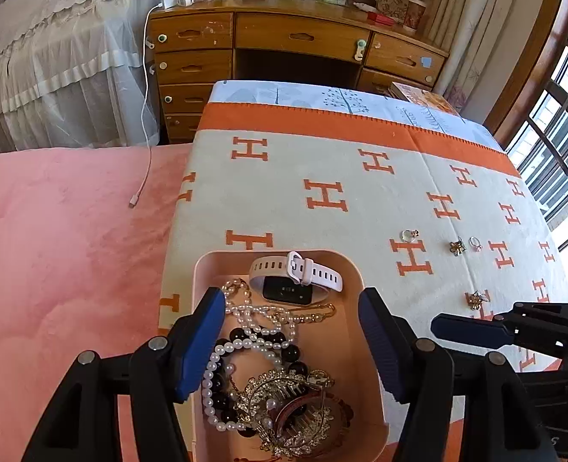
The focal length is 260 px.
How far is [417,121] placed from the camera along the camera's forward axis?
0.44 metres

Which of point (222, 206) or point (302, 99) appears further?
point (302, 99)

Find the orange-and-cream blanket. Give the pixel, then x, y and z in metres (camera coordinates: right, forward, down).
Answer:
[332,194], at (0.056, 0.301, -0.043)

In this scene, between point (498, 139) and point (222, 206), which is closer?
point (222, 206)

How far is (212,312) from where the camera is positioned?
102 mm

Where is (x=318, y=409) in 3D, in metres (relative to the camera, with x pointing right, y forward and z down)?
(0.025, 0.162, 0.135)

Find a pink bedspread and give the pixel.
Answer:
[57,257]

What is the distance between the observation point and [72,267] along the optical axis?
338mm

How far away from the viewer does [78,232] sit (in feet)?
1.22

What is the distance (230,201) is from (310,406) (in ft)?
0.71

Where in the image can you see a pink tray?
(357, 274)

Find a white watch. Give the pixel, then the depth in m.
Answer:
(310, 270), 0.186 m

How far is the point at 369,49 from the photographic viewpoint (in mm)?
774

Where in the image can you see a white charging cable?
(134, 199)

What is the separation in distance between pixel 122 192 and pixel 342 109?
1.426 ft

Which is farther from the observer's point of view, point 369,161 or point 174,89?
point 174,89

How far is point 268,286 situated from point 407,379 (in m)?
0.17

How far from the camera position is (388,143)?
0.37 m

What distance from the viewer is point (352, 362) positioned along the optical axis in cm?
20.1

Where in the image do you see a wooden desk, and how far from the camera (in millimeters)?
[290,36], 762 millimeters

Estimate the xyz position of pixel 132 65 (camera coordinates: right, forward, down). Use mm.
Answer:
(-631, 785, -680)

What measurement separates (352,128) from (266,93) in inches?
6.52

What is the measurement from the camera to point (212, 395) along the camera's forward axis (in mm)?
166
